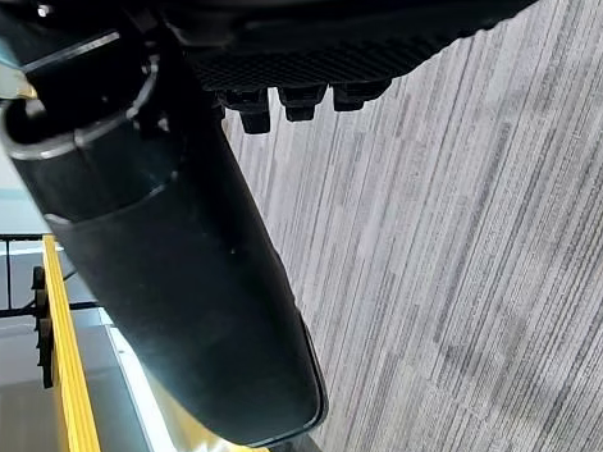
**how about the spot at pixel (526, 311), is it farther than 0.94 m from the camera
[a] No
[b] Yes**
a

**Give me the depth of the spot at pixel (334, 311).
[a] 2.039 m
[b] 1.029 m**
b

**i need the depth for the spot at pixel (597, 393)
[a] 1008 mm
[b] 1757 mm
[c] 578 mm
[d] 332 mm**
c

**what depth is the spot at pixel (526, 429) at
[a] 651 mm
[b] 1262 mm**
a

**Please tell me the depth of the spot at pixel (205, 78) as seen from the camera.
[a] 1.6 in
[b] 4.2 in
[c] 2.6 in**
c

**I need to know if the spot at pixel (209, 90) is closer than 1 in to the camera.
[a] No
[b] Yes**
a

